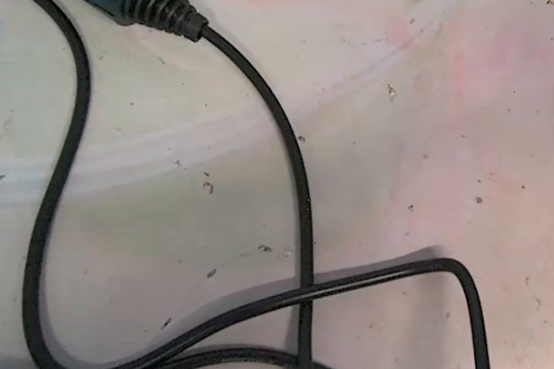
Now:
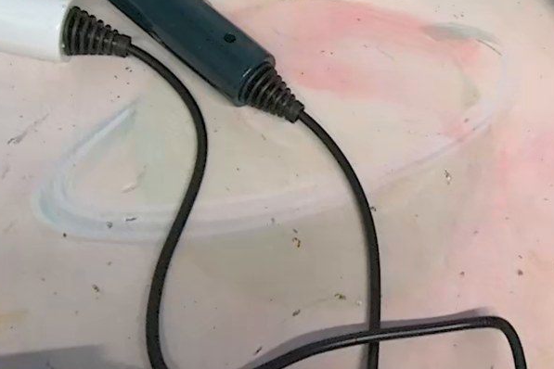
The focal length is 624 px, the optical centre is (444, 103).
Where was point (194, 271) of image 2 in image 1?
[82, 235]
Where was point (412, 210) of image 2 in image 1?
[349, 137]
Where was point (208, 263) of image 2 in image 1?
[99, 224]
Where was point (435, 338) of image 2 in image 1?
[379, 288]
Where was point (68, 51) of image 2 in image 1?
out of view
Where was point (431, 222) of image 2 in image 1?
[373, 149]
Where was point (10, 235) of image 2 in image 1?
out of view
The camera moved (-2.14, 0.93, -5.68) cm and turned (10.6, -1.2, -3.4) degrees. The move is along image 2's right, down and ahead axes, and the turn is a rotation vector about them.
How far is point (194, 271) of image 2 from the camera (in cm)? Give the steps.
Match in image 1: (82, 235)
Lens distortion: small, but non-square pixels can throw off triangulation
Depth ≈ 28.2 cm
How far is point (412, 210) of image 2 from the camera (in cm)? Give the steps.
Match in image 1: (349, 137)
Lens distortion: small, but non-square pixels can throw off triangulation
Depth ≈ 32.4 cm
